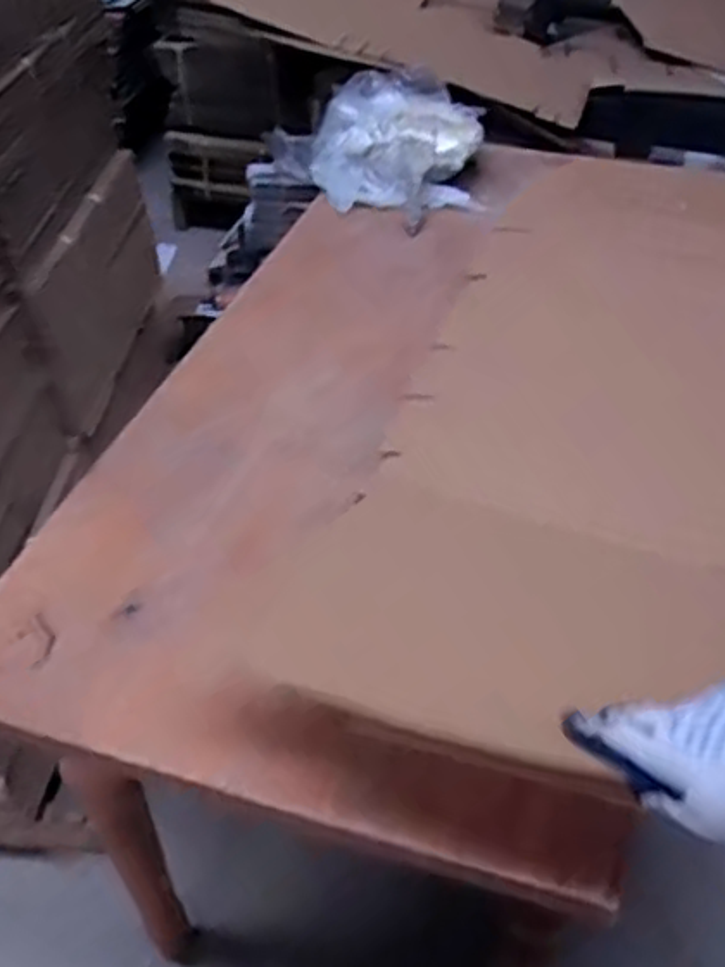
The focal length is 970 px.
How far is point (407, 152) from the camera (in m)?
1.385
